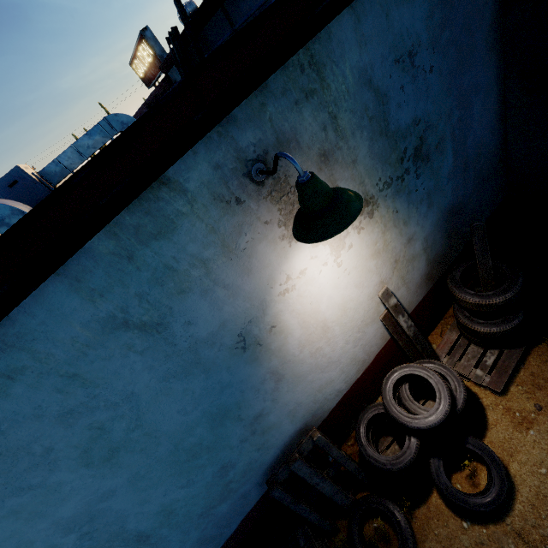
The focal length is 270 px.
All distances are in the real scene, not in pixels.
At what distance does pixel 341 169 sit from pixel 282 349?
167 cm

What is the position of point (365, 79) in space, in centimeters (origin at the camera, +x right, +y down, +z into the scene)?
(70, -149, 209)

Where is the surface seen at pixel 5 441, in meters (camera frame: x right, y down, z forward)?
(-1.58, 0.99, 1.62)

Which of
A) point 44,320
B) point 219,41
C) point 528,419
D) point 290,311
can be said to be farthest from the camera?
point 219,41

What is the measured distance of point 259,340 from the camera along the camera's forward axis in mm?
2393

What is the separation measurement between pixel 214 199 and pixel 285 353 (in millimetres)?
1579

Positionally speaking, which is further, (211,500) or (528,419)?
(528,419)

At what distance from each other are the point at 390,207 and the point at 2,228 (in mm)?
4773

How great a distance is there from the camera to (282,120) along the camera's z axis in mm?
1857

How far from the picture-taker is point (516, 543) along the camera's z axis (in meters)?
2.55

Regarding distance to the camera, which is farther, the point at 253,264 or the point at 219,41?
the point at 219,41

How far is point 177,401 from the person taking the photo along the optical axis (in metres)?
2.16

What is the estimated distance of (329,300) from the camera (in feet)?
8.86

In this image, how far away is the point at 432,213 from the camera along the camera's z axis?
3.14m

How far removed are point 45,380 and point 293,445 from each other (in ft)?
8.60

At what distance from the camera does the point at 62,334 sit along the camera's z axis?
1.59 m

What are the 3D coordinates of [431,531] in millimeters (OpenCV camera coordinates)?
(1669, 2718, 2895)

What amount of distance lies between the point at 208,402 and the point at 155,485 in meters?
0.84

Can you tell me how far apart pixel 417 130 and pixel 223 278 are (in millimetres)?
2274

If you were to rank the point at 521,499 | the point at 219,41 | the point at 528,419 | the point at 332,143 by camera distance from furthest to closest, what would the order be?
the point at 219,41
the point at 528,419
the point at 521,499
the point at 332,143

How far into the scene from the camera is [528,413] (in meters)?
3.04

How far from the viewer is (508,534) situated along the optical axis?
2.61 meters

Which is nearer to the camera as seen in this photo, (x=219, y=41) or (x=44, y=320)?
(x=44, y=320)
